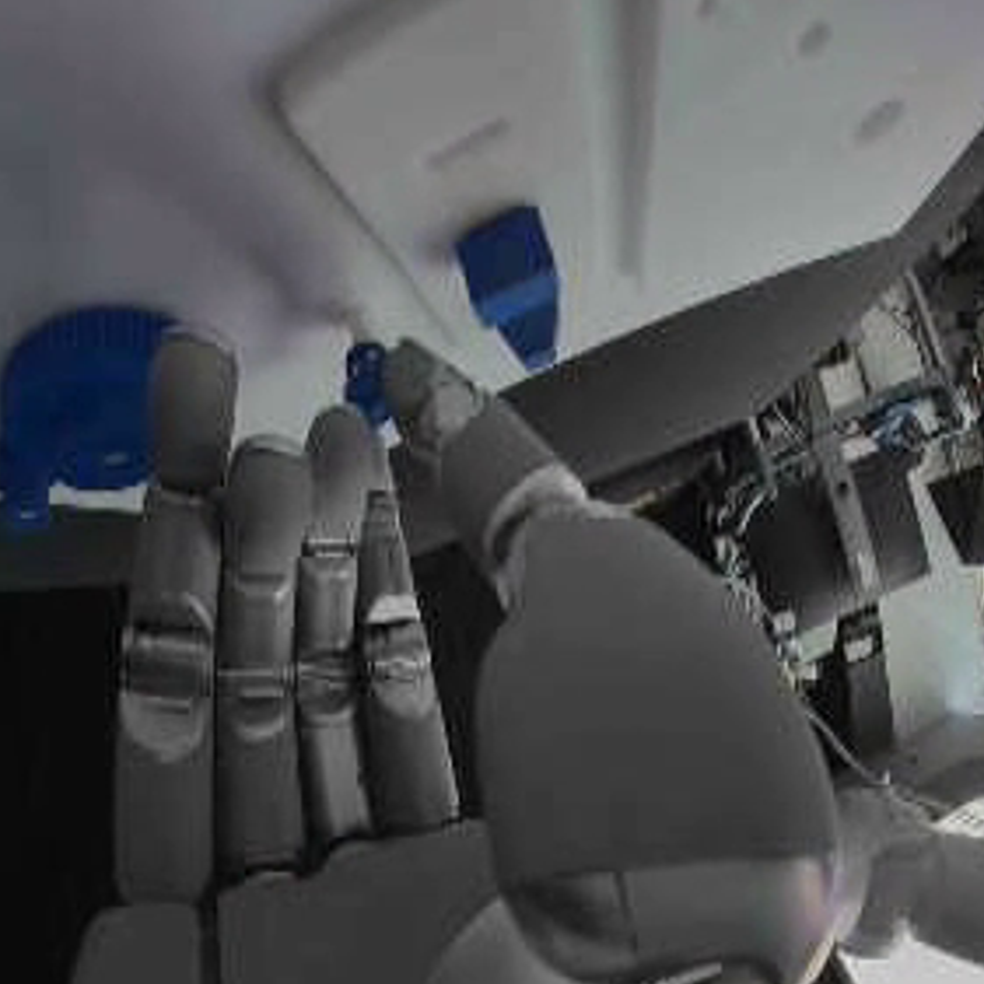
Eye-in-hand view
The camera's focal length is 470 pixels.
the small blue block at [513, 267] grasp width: 0.8 inches
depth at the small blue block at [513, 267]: 3.9 inches
